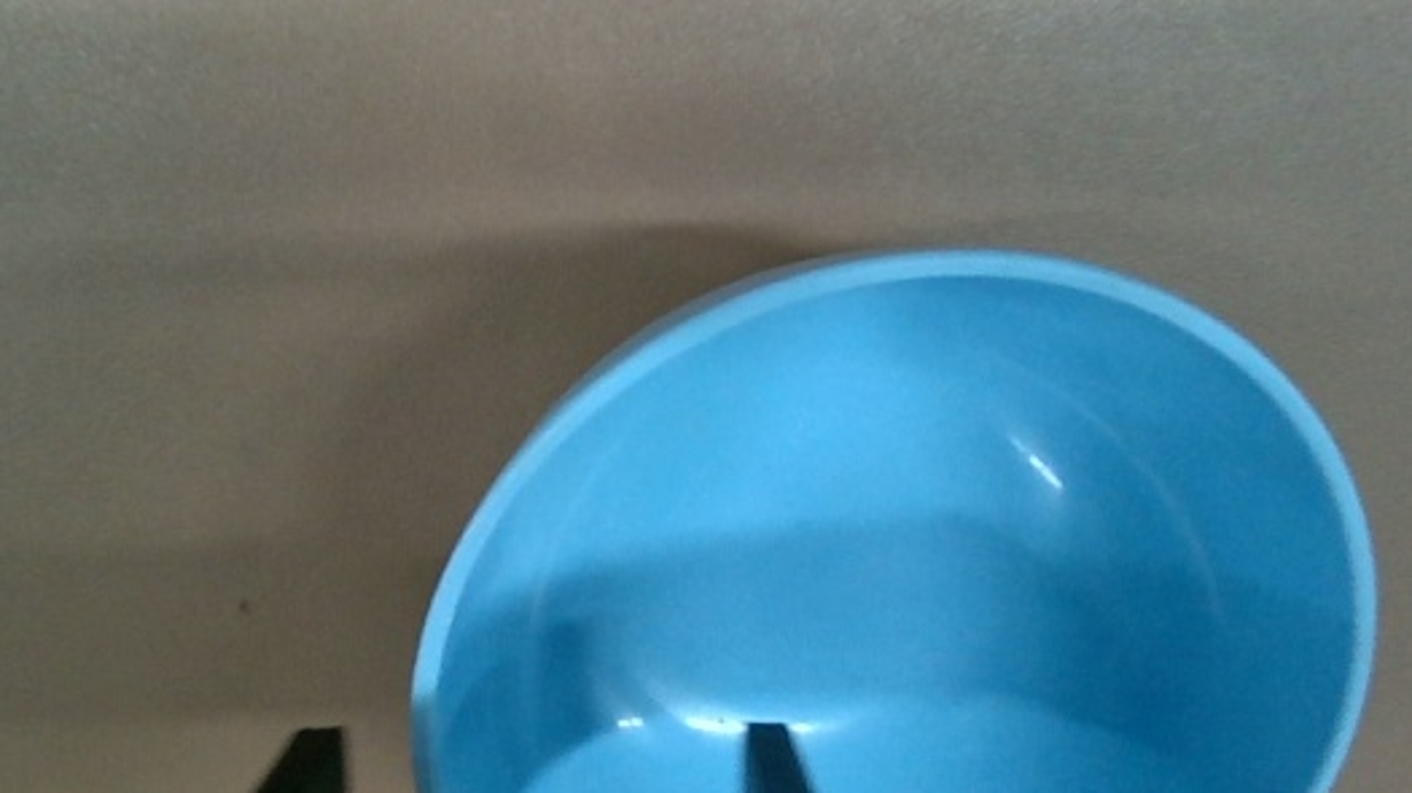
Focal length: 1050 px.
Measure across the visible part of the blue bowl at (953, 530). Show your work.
Real size ≈ 12.9 cm
Edges: (412, 683), (1372, 560)
Apparent size = sqrt((1372 - 412)^2 + (683 - 560)^2) = 968 px
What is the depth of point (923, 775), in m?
0.192
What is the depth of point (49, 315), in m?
0.172
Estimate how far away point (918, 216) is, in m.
0.177
